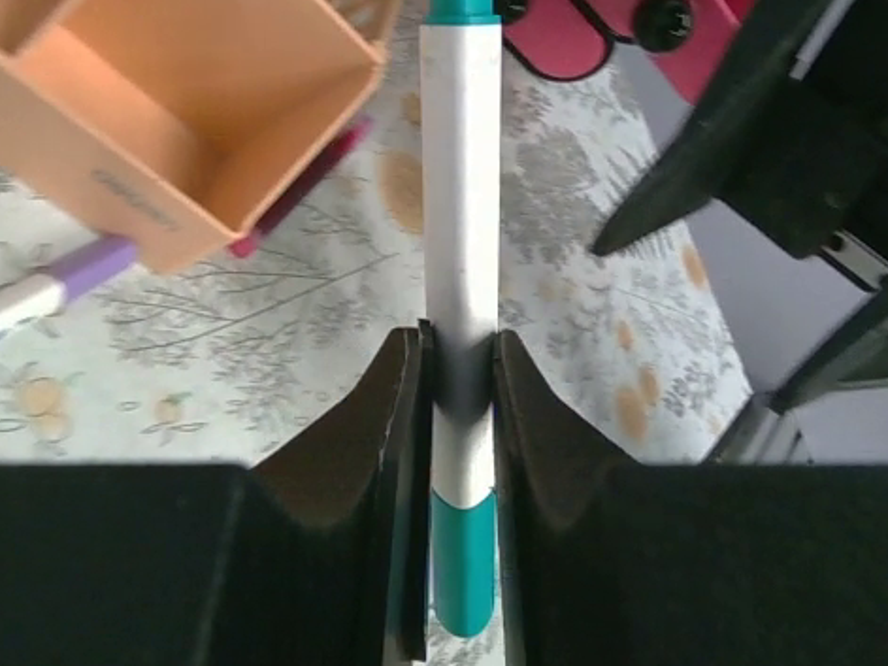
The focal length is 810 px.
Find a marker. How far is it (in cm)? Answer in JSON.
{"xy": [460, 208], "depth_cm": 13.4}
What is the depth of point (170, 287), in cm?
28.6
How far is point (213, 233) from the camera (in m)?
0.260
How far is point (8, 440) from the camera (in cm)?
22.8
